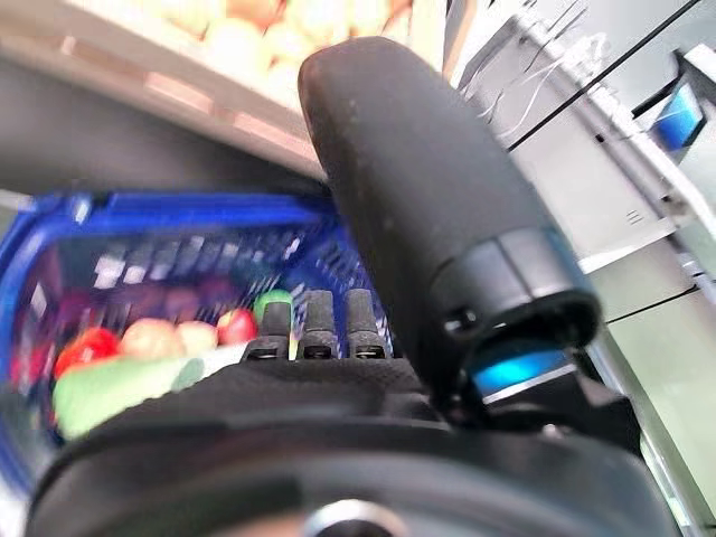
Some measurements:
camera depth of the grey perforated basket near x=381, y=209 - Grey perforated basket not found.
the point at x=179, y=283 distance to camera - 42.8 centimeters.
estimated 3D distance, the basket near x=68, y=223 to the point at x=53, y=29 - 14.4 centimeters.
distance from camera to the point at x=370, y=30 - 42.2 centimeters.
